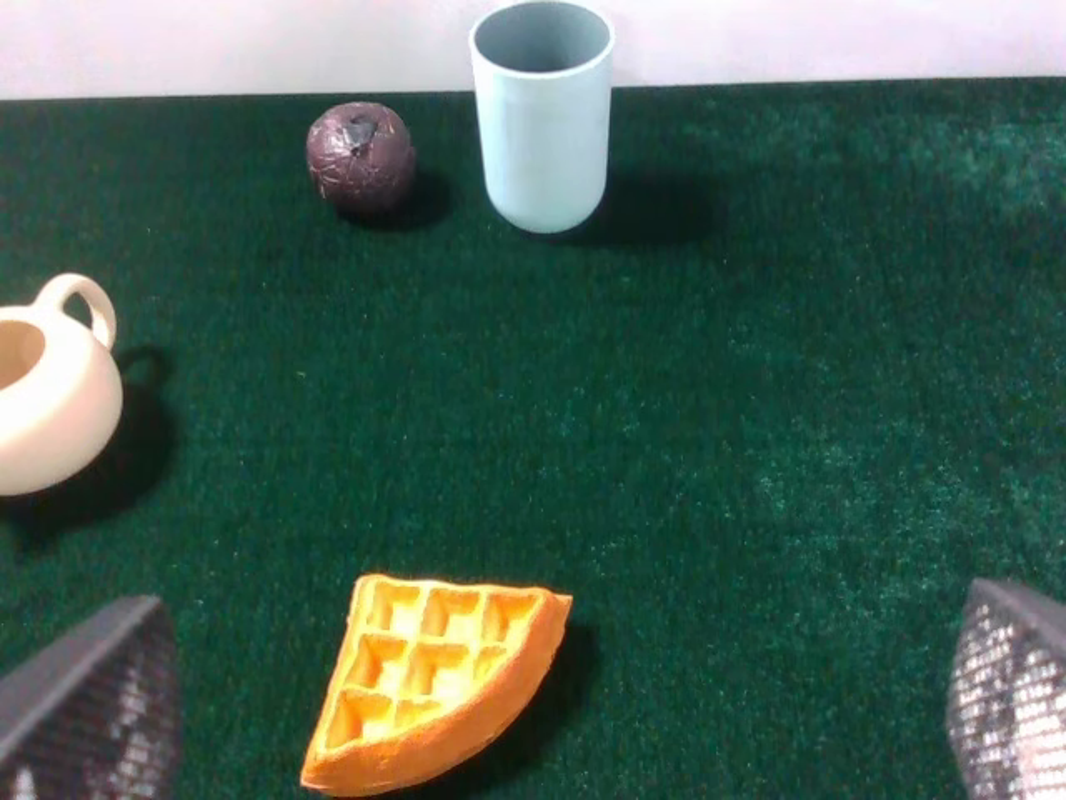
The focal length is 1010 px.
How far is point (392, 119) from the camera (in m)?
0.560
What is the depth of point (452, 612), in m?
0.388
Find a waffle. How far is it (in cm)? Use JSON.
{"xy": [437, 677], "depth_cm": 37.2}
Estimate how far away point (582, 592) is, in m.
0.423
